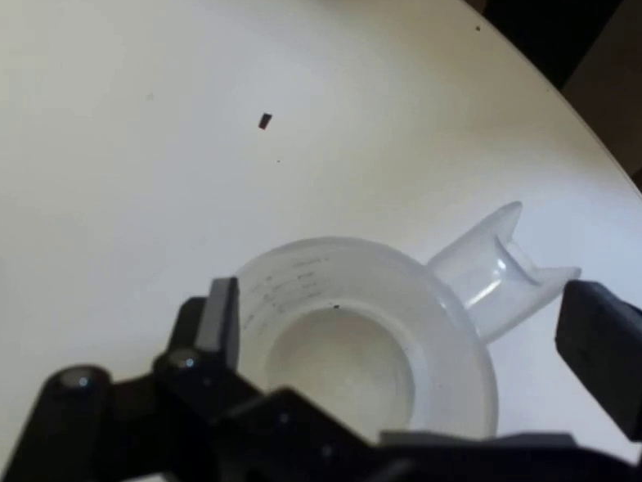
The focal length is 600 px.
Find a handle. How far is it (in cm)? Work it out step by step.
Location: (488, 286)
Edge pixels: (472, 227), (536, 312)
Apparent size = √((536 − 472)² + (312 − 227)²) = 106 px
Actual size ≈ 4.0 cm
Distance = focal length × actual size / apparent size = 600 × 4.0 / 106 = 22.6 cm
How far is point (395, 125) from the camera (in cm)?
26.2
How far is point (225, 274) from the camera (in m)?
0.260
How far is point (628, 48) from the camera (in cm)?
99.4
